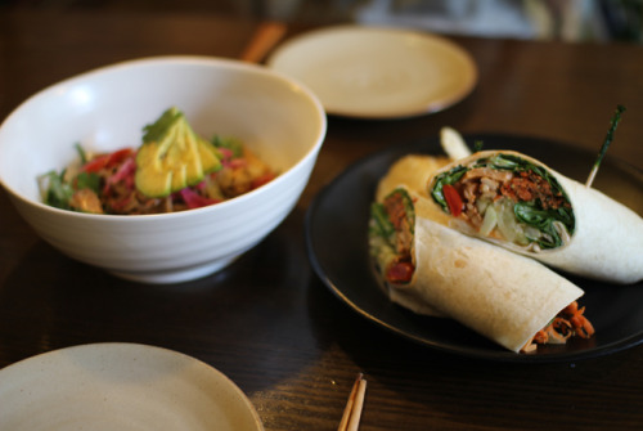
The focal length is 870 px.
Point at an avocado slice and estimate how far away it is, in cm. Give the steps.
Position in the image: (172, 156)
Endpoints: (143, 193), (192, 130)
Apparent span = √((192 - 143)² + (193 - 130)²) = 80 px
Actual span ≈ 4.3 cm
Distance = focal length × actual span / apparent span = 870 × 4.3 / 80 = 46.8 cm
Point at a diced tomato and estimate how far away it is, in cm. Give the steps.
Position in the image: (107, 160)
Endpoints: (82, 169), (133, 151)
Apparent span = √((133 - 82)² + (169 - 151)²) = 54 px
Actual span ≈ 3.1 cm
Distance = focal length × actual span / apparent span = 870 × 3.1 / 54 = 49.9 cm
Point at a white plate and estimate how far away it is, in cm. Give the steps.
Position in the image: (377, 70)
Endpoints: (266, 62), (475, 80)
Apparent span = √((475 - 266)² + (80 - 62)²) = 210 px
Actual span ≈ 16.7 cm
Distance = focal length × actual span / apparent span = 870 × 16.7 / 210 = 69.2 cm
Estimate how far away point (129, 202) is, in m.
0.472
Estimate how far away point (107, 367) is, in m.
0.410
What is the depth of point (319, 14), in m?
1.042
